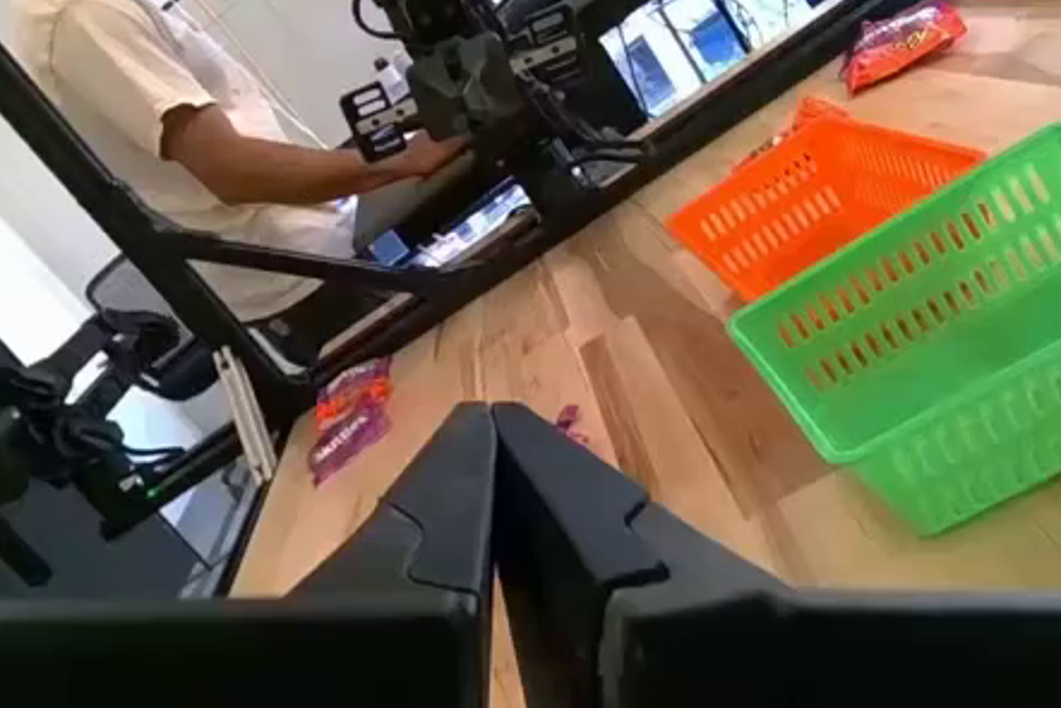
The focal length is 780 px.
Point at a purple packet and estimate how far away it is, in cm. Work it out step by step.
Position in the image: (361, 428)
Opposite edges: (311, 465), (383, 410)
Size in the image = √((383 - 311)² + (465 - 410)²) = 91 px
Real size ≈ 7.9 cm
Depth = focal length × real size / size in the image = 780 × 7.9 / 91 = 67.7 cm
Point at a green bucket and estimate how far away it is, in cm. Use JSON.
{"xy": [966, 351], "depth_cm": 32.0}
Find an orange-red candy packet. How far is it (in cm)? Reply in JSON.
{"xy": [901, 39], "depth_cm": 59.2}
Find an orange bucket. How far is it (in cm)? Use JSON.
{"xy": [848, 171], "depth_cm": 45.0}
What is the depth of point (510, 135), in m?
0.722
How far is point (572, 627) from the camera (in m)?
0.068
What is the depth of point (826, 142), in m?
0.454
